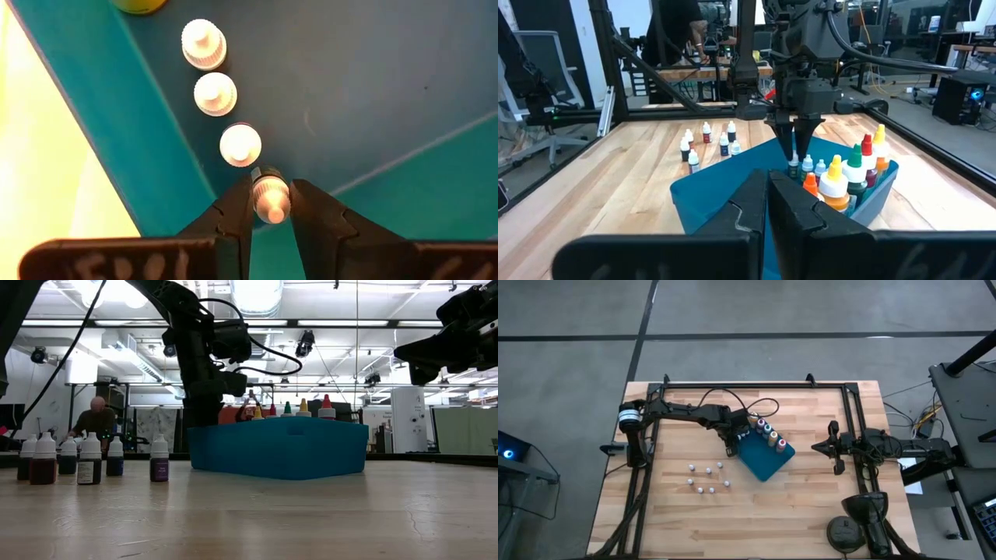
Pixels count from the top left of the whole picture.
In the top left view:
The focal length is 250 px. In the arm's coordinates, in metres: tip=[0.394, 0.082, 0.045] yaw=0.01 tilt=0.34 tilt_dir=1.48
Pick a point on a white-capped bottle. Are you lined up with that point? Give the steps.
White-capped bottle: pixel (272, 197)
Going straight down, the gripper lands at: (274, 186)
Offset right in the picture ≈ -0.002 m
Offset up in the picture ≈ -0.002 m
Picture right, in the arm's axes = (cos(yaw), sin(yaw)) = (cos(0.01), sin(0.01)) = (1.000, 0.010)
Picture up, in the arm's axes = (-sin(yaw), cos(yaw)) = (-0.010, 1.000)
Move = offset right · picture right + offset up · picture up = -0.002 · (1.000, 0.010) + (-0.002) · (-0.010, 1.000) = (-0.002, -0.002) m
Goal = tip + move = (0.394, 0.082) + (-0.002, -0.002) = (0.392, 0.080) m
Length of the move = √((-0.002)² + (-0.002)²) = 0.003 m
Lined up (within 0.02 m)? 0.003 < 0.02, so yes
